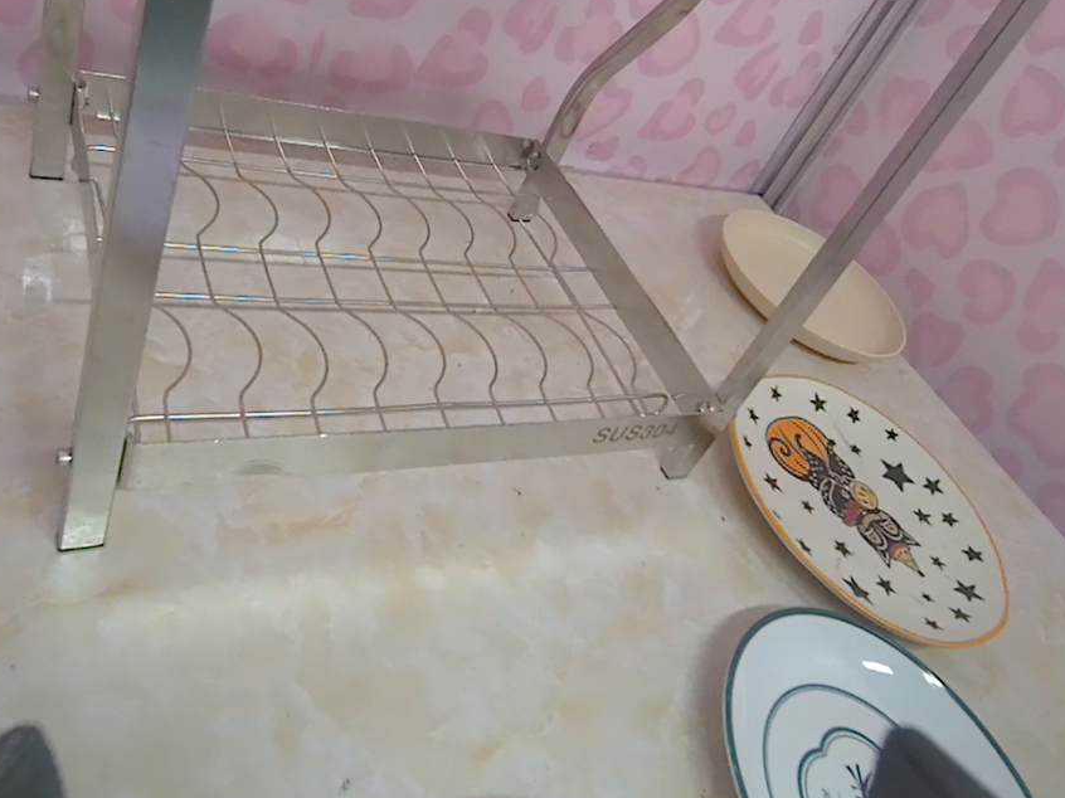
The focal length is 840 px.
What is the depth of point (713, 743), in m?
0.443
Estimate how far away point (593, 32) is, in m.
0.801
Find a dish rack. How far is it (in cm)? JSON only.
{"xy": [364, 286], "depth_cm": 59.9}
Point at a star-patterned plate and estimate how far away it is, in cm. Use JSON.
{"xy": [859, 501], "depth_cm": 62.7}
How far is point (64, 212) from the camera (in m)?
0.542
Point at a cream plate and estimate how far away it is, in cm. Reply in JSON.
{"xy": [826, 685], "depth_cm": 48.8}
